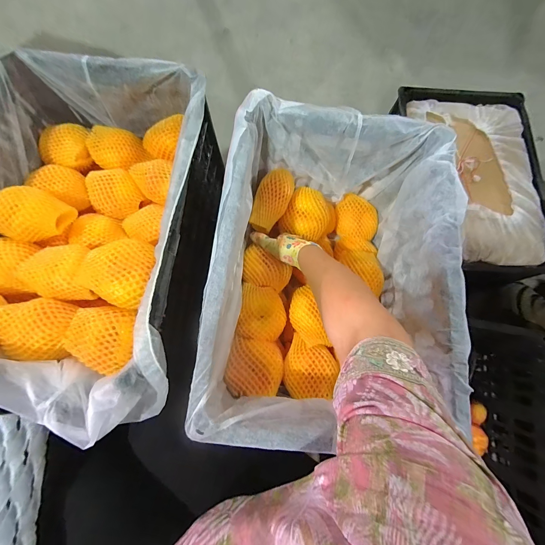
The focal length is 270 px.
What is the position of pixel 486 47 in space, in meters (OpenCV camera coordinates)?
(0.907, -0.955, 1.161)

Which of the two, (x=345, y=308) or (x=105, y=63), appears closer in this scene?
(x=345, y=308)

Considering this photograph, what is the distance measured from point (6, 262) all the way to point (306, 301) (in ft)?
1.52

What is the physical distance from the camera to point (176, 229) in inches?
14.76

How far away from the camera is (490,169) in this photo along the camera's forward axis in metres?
0.69

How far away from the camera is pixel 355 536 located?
0.526 feet

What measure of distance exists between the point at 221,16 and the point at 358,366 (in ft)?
5.06

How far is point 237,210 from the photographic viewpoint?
1.257 ft

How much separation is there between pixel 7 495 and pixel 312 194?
627 mm

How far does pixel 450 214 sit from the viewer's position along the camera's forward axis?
15.73 inches

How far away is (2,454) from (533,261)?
0.99 metres

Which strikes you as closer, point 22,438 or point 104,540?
point 22,438

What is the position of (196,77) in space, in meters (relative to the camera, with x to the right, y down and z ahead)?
(-0.120, -0.309, 0.433)

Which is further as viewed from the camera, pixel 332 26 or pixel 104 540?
pixel 332 26

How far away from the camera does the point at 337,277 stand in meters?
0.37

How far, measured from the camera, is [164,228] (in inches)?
14.50

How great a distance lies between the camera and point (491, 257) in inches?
24.38

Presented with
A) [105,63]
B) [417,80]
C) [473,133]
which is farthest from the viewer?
[417,80]

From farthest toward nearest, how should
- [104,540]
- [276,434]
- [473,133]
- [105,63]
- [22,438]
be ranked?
[473,133] → [105,63] → [104,540] → [22,438] → [276,434]

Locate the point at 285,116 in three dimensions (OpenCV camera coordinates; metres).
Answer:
(0.020, -0.246, 0.431)

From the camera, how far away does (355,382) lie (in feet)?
0.82

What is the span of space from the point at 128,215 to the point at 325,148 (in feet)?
1.21

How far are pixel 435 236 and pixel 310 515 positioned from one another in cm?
37.3
